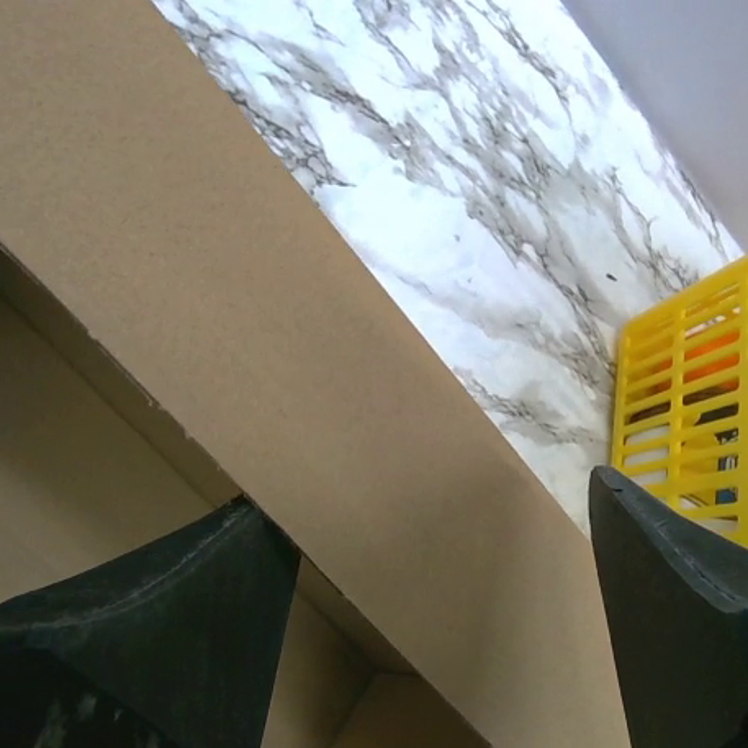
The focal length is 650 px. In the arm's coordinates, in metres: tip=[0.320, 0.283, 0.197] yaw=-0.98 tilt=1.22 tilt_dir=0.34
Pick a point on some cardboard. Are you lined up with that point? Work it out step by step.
Cardboard: pixel (97, 154)
Where the gripper would land, going straight down: (444, 481)
Gap right in the image ≈ -0.079 m
Gap up in the image ≈ 0.052 m
Image right, in the arm's axes = (cos(yaw), sin(yaw)) = (cos(-0.98), sin(-0.98)) = (0.557, -0.830)
Image up, in the arm's axes = (-sin(yaw), cos(yaw)) = (0.830, 0.557)
Move = gap right * image right + gap up * image up = -0.079 * (0.557, -0.830) + 0.052 * (0.830, 0.557) = (-0.001, 0.095) m
New position = tip + move = (0.320, 0.283) + (-0.001, 0.095) = (0.319, 0.378) m
Distance to move = sqrt((-0.001)^2 + 0.095^2) = 0.095 m
Lined up (within 0.02 m)? 0.095 >= 0.02, so no
